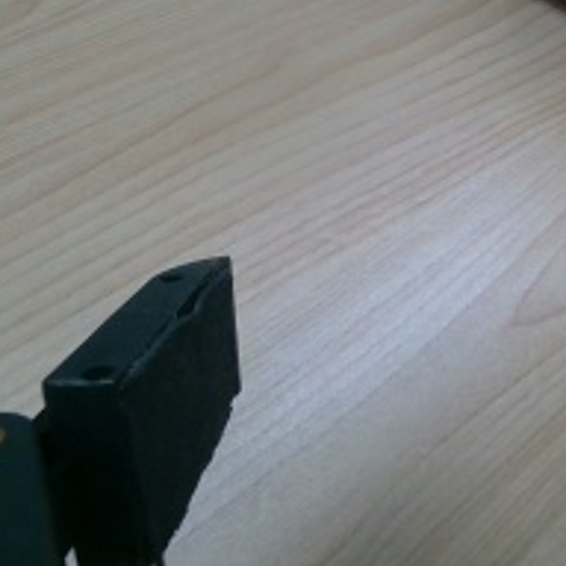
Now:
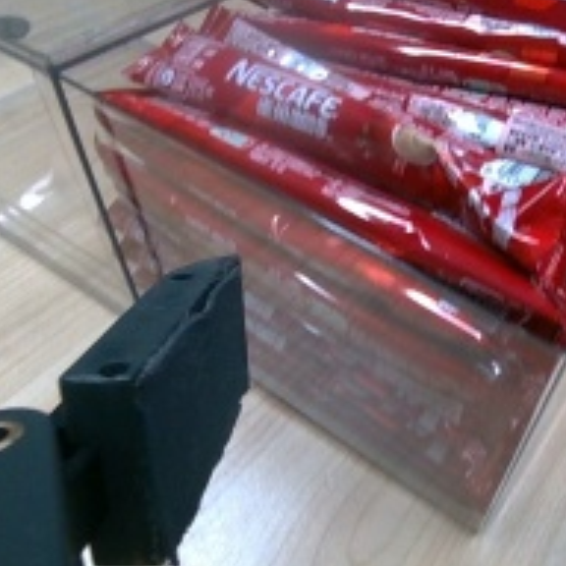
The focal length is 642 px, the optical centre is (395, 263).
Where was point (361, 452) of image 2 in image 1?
out of view
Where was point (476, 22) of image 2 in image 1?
out of view
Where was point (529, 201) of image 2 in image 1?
out of view
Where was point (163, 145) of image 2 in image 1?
out of view
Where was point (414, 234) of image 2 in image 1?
out of view
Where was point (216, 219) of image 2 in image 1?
out of view
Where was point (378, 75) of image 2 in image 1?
out of view
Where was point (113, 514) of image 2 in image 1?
on the gripper
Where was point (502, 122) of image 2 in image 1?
out of view
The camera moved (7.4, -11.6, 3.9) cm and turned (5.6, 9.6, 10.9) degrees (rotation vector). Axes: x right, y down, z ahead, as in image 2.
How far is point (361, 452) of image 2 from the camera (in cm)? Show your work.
In image 1: out of view, so can't triangulate
Depth ≈ 21.1 cm
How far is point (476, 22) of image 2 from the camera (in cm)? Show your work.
In image 1: out of view, so can't triangulate
Depth ≈ 19.8 cm
